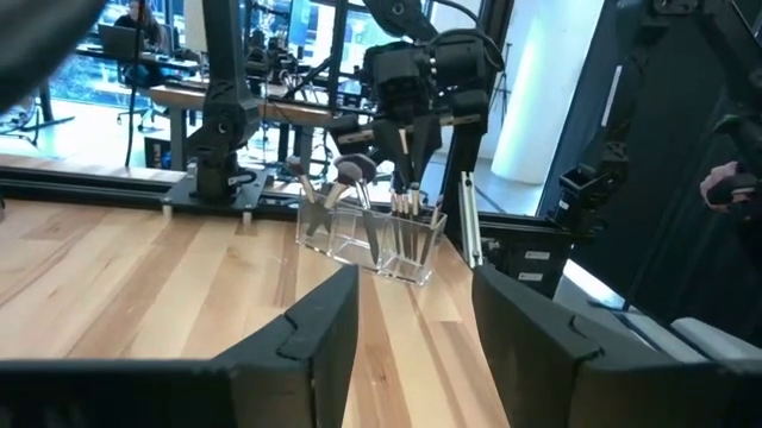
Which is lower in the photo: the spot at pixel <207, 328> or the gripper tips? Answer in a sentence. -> The spot at pixel <207, 328> is lower in the photo.
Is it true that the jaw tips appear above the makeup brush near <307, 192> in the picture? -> No.
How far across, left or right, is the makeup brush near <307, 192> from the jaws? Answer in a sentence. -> To line the gripper up with the makeup brush near <307, 192>, it needs to move 11 cm left.
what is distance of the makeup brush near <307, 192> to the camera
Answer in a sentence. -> The distance between the lens and the makeup brush near <307, 192> is 50 cm.
